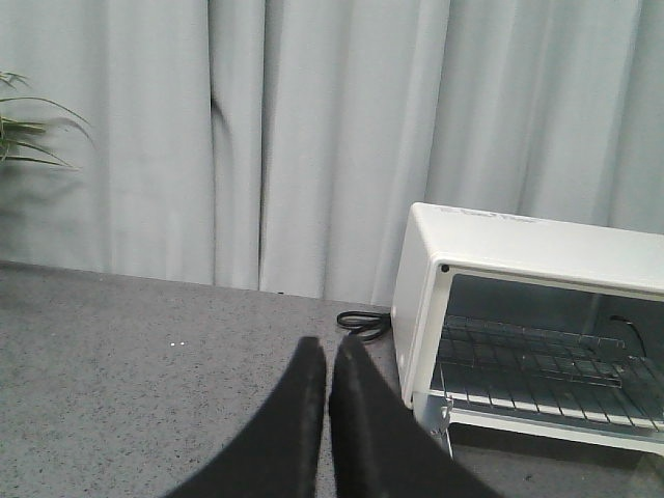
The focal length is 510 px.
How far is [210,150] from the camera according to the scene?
2.501 feet

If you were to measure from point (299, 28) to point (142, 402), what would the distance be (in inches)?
19.88

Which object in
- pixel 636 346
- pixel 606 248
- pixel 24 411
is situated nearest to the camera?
pixel 24 411

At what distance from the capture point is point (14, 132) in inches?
29.36

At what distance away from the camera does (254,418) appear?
0.256 feet

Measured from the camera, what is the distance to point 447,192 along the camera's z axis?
0.795 metres

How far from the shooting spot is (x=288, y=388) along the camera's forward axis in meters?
0.086

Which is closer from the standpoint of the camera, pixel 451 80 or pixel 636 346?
pixel 636 346

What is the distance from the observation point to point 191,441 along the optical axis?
0.505 m

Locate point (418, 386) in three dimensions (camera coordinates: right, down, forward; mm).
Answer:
(93, 170, 552)

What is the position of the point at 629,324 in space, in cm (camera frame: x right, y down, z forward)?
(37.3, 12.1, 65.0)

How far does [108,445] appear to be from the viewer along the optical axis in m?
0.488

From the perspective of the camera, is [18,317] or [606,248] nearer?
[606,248]

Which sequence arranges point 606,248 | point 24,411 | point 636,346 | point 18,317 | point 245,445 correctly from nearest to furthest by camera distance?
point 245,445
point 24,411
point 606,248
point 636,346
point 18,317

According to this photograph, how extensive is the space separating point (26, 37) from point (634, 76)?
0.853 m

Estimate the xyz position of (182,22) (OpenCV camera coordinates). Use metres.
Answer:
(-0.204, -0.279, 0.699)

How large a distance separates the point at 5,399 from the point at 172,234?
329mm

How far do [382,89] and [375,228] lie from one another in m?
0.210

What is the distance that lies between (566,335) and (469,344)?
0.510ft

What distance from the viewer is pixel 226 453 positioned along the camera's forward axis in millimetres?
69

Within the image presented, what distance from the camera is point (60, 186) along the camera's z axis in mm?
777

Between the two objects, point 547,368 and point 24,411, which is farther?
point 547,368

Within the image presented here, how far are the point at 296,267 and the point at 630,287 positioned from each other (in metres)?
0.471
